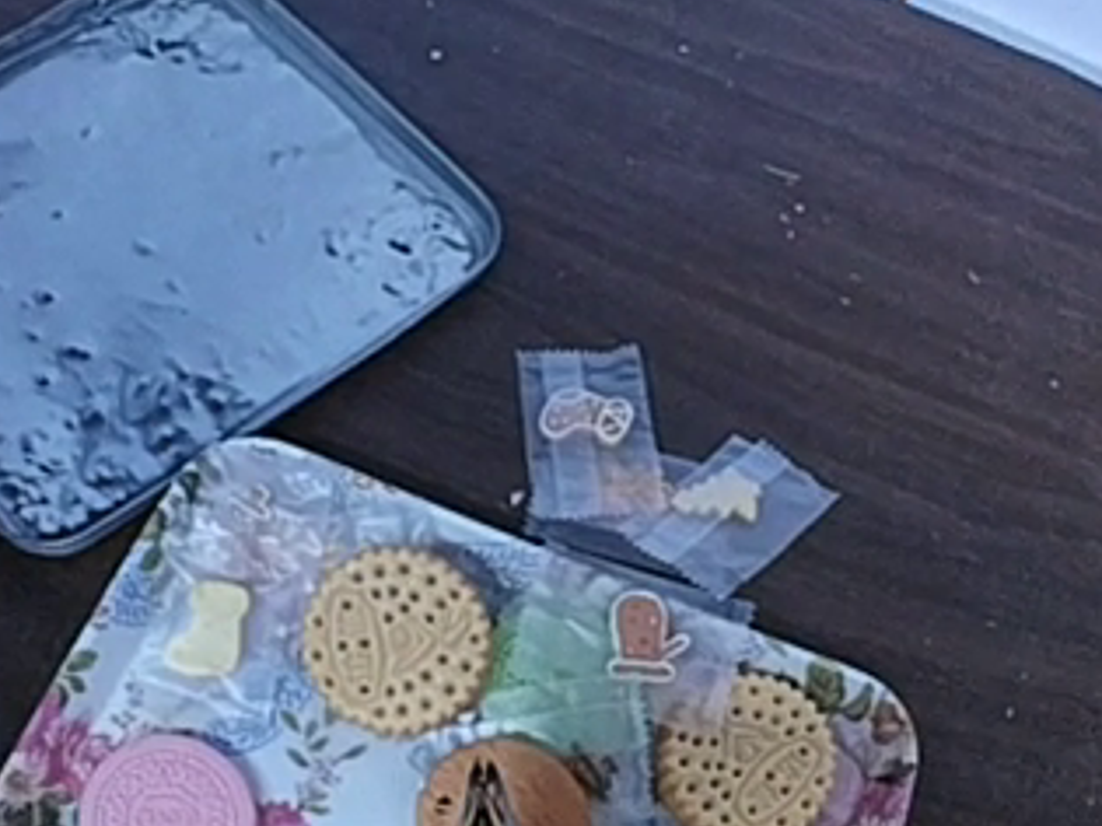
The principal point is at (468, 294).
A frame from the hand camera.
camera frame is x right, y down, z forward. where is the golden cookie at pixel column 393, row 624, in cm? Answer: -1.9, 8.3, 28.8
